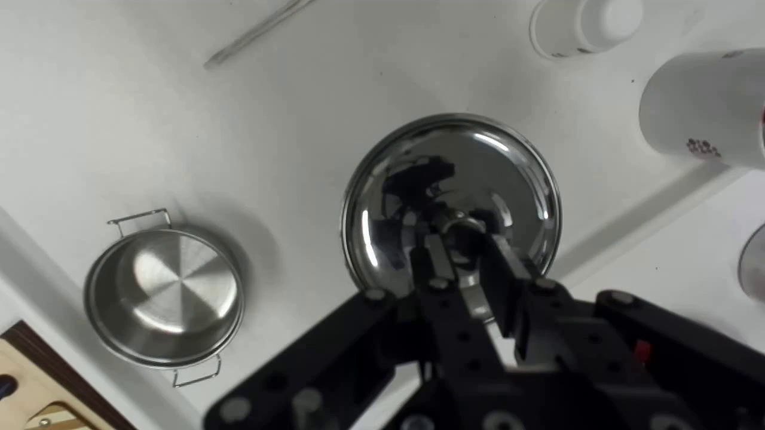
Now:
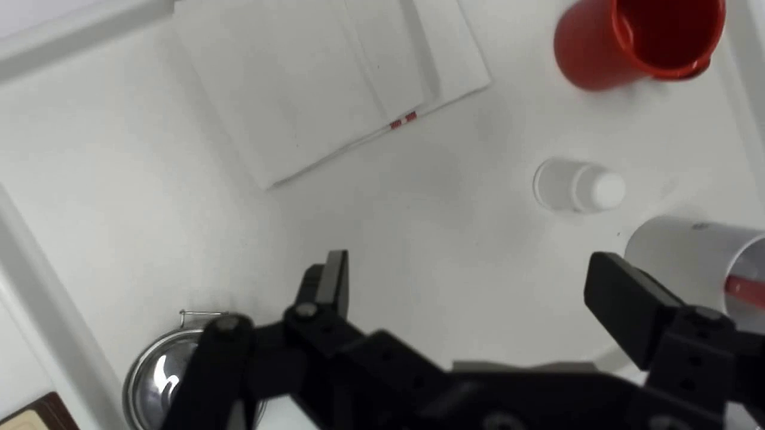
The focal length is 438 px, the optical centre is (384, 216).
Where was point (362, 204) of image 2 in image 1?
[326, 73]
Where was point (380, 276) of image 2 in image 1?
[358, 158]
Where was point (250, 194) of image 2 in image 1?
[190, 73]
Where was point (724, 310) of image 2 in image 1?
[759, 148]
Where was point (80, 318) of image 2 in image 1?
[27, 236]
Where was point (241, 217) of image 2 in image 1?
[185, 102]
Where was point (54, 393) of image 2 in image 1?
[20, 321]
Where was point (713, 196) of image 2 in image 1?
[745, 24]
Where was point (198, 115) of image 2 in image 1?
out of view
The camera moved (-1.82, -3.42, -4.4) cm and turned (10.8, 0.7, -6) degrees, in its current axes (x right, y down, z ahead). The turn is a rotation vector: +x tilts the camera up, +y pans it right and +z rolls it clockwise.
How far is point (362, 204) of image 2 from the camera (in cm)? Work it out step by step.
In image 1: (326, 73)
Lens distortion: small
Without the rotation = (326, 73) rotated by (-10.8, -0.7, 6) degrees = (334, 155)
Shift in y = 155 - 204 = -49 px
Pixels from centre = 155 - 216 = -61 px
Depth = (focal length * move down - pixels from centre * move ahead) / shift = (438 * (-3.42) - (-61) * (-4.4)) / (-49) = (-1497.96 - 268.4) / (-49) = -1766.36 / (-49) = 36.0 cm
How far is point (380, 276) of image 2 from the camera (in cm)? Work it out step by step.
In image 1: (358, 158)
Lens distortion: small
Without the rotation = (358, 158) rotated by (-10.8, -0.7, 6) degrees = (355, 238)
Shift in y = 238 - 276 = -38 px
Pixels from centre = 238 - 216 = 22 px
Depth = (focal length * move down - pixels from centre * move ahead) / shift = (438 * (-3.42) - 22 * (-4.4)) / (-38) = (-1497.96 - (-96.8)) / (-38) = -1401.16 / (-38) = 36.9 cm
